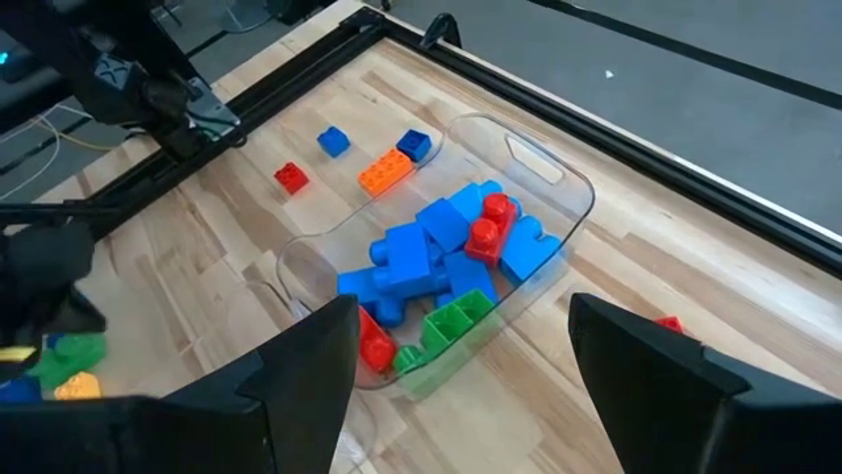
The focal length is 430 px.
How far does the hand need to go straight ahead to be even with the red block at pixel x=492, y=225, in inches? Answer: About 11.4 inches
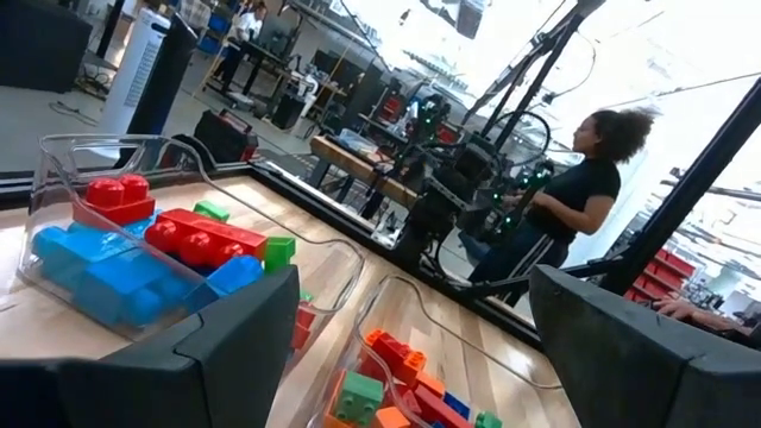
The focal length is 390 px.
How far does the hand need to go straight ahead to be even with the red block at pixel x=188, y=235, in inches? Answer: About 8.7 inches
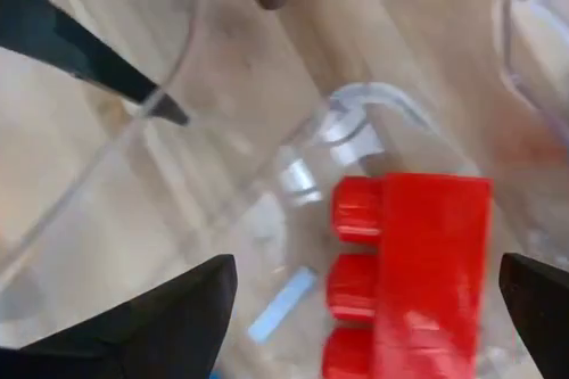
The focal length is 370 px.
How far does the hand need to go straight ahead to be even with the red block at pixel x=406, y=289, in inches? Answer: About 0.8 inches
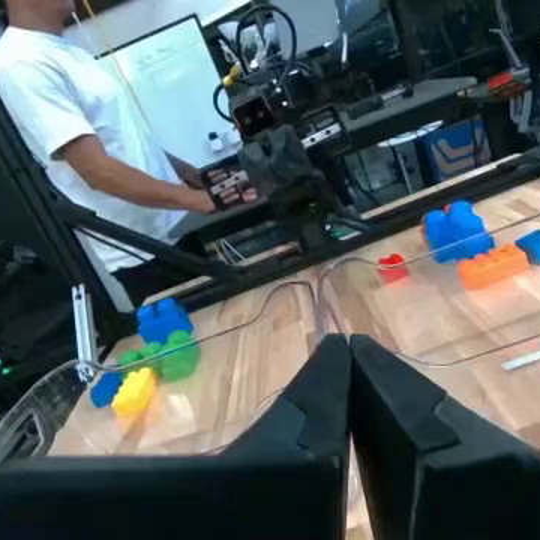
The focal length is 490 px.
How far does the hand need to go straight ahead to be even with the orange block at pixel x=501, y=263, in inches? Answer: About 15.1 inches
